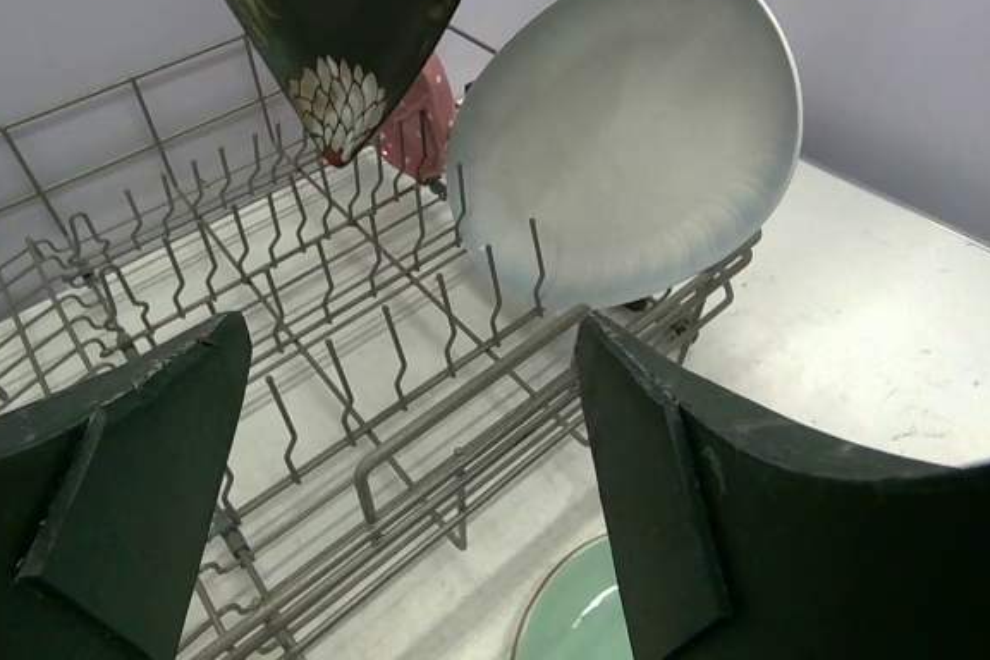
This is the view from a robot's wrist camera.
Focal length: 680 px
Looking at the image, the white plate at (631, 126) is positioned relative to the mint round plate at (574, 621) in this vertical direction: up.
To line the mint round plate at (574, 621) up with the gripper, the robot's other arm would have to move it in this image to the left.
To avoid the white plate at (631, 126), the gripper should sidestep left.
